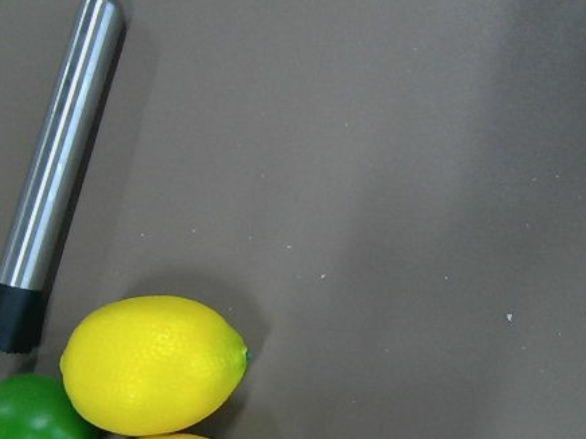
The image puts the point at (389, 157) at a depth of 328 mm.
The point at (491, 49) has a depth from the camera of 323 mm.
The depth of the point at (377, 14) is 342 mm.
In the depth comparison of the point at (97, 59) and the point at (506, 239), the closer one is the point at (506, 239).
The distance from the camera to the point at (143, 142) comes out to 367 mm.
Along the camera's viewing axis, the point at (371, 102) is 335 mm out.
